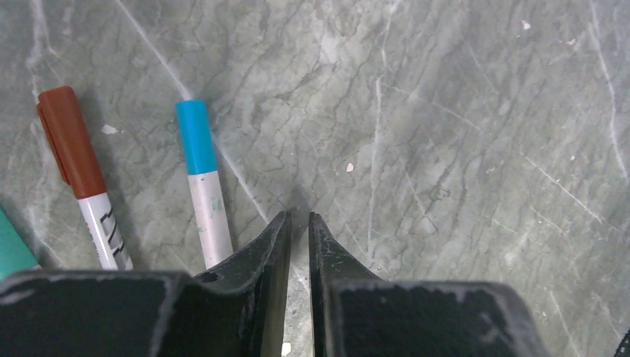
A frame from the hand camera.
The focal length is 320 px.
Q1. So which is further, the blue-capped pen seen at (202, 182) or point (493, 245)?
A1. point (493, 245)

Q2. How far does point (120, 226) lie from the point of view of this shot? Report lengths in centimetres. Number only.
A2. 13.6

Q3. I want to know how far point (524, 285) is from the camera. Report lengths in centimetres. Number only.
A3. 20.1

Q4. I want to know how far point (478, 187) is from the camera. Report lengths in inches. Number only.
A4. 7.3

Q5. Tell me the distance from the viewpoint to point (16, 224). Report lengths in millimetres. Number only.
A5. 126

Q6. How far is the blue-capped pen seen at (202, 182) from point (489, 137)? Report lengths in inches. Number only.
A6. 6.2

